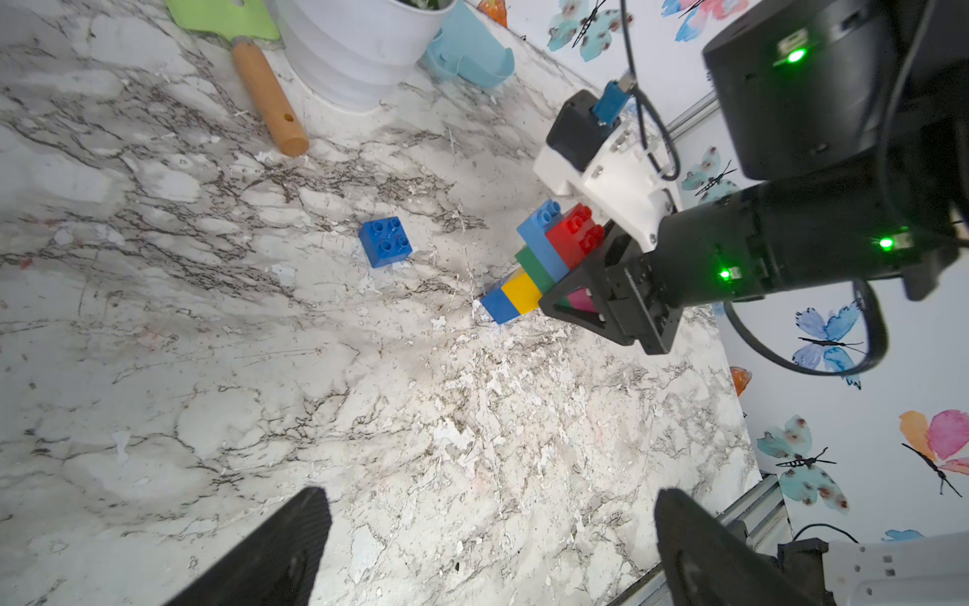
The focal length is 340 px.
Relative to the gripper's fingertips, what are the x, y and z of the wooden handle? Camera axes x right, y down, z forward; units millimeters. [-179, -224, 159]
